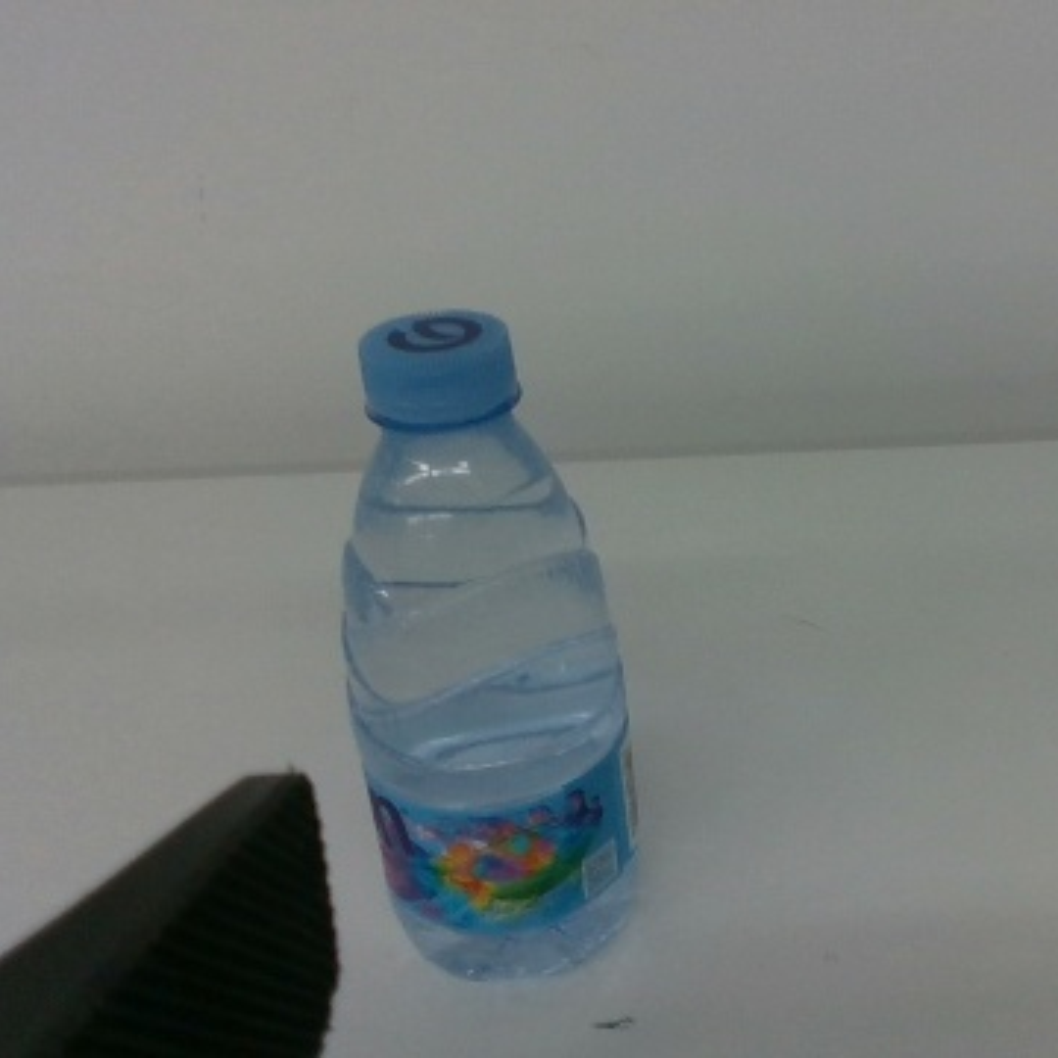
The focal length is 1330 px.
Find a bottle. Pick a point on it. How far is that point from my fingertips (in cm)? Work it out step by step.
Where the fingertips would meet: pixel (764, 894), depth ≈ 11.9 cm
Bottle: pixel (489, 721), depth ≈ 29.2 cm
Forward = object depth - fingertip depth = 29.2 - 11.9 = 17.3 cm
Right of the fingertips ≈ -5.0 cm
Down from the fingertips ≈ 0.9 cm
Distance = √(forward² + right² + down²) = √(17.3² + (-5.0)² + 0.9²) = 18.0 cm
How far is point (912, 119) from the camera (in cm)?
57.8
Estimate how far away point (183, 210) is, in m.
0.594
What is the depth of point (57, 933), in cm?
9.5
